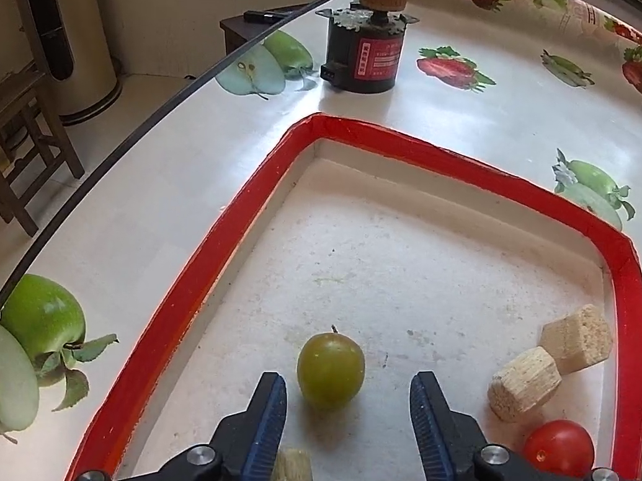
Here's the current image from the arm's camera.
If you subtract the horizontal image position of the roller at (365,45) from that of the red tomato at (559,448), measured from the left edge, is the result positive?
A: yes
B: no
A: yes
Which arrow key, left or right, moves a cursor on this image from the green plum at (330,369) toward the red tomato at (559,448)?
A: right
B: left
A: right
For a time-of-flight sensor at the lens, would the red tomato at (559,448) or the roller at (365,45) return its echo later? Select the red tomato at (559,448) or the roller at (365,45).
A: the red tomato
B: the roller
B: the roller
